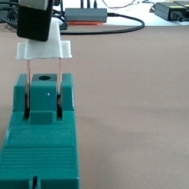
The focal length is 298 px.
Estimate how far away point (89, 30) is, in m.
0.580
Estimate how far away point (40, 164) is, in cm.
15.3
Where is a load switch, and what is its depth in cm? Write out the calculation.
Position in the image: (36, 161)
Edge pixels: (1, 147), (77, 147)
Apparent size = 77 - 1 = 76 px
Actual size ≈ 4.2 cm
Depth = focal length · actual size / apparent size = 298 · 4.2 / 76 = 16.5 cm
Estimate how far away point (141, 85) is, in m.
0.323
